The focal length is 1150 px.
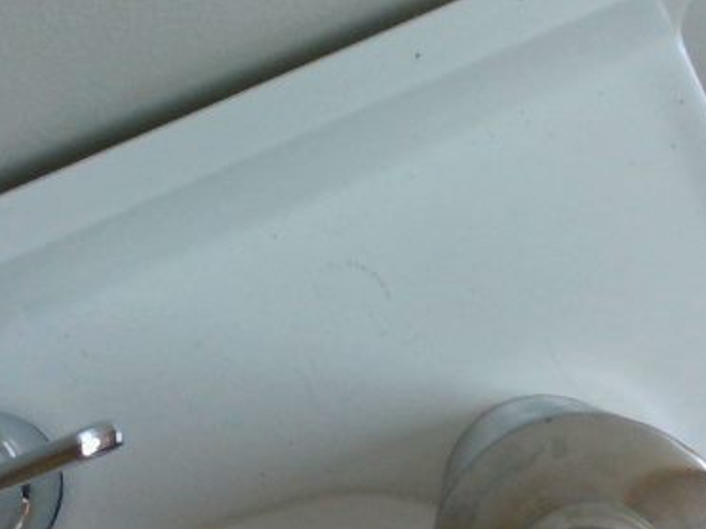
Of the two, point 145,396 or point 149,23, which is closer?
point 149,23

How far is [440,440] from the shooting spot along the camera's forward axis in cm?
36.9

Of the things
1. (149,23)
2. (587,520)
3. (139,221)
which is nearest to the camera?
(587,520)

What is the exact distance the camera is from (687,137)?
37.1 cm

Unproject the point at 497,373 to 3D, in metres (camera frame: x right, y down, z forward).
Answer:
(0.046, 0.035, 0.369)

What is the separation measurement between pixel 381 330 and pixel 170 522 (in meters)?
0.091

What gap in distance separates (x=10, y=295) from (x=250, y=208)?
79 mm

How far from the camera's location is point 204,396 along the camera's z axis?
374 millimetres

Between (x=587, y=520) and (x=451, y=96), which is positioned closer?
(x=587, y=520)

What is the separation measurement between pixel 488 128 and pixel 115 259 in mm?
127

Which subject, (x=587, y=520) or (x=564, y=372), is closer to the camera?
(x=587, y=520)

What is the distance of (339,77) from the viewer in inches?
12.66

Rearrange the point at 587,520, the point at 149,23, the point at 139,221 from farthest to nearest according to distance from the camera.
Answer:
1. the point at 139,221
2. the point at 149,23
3. the point at 587,520

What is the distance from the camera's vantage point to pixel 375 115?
335 mm

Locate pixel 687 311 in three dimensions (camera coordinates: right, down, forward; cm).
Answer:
(10.6, 1.5, 36.7)

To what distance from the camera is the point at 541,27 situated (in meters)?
0.322

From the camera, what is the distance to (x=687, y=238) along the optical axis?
369 mm

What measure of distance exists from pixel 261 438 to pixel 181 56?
132 millimetres

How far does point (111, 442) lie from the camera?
303 millimetres

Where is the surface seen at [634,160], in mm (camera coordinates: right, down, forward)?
(91, -33, 372)

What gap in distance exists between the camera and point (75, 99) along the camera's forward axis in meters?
0.304

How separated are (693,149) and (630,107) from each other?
2.4 cm

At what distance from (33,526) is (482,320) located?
0.510 ft
